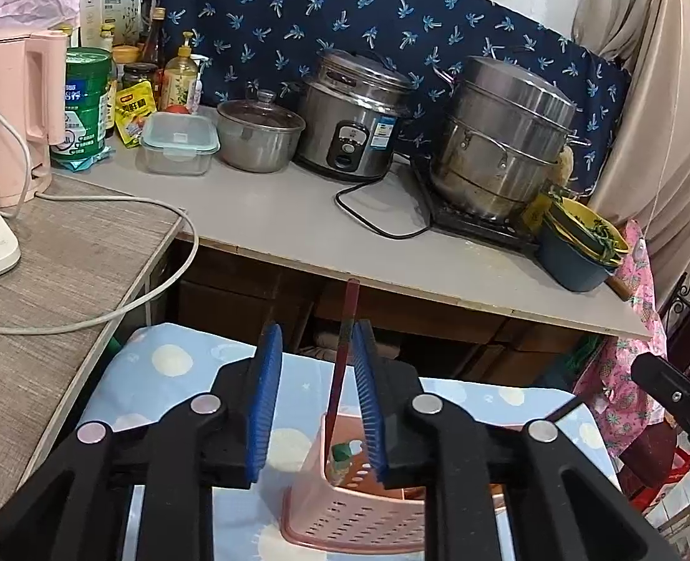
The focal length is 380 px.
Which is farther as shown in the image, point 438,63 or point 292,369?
point 438,63

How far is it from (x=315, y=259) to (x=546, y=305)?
0.467m

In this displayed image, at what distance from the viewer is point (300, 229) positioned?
2.068 feet

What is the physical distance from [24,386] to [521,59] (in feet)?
4.098

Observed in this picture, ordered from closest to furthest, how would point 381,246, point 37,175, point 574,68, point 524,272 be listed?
point 37,175
point 381,246
point 524,272
point 574,68

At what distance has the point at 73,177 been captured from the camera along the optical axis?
531 mm

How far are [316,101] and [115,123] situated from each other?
45.9 cm

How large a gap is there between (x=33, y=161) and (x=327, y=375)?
1.650 ft

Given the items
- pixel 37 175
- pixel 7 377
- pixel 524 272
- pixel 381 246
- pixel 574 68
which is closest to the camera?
pixel 7 377

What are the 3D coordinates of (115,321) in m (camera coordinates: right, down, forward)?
(-0.232, 0.048, 0.340)

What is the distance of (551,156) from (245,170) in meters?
0.655

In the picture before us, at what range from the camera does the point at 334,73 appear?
70.3cm

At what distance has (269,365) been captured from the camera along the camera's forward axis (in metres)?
0.102

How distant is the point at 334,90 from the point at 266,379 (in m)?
0.742

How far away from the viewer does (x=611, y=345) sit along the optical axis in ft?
2.785

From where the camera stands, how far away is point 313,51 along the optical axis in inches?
35.14

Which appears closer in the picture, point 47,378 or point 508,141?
point 47,378

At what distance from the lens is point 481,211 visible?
0.783 m

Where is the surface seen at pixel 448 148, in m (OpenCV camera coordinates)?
(0.227, -0.276, 0.768)

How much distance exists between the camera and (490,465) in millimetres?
71

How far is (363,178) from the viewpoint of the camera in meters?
0.839

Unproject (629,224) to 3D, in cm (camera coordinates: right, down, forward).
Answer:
(95.6, -14.6, 101.3)
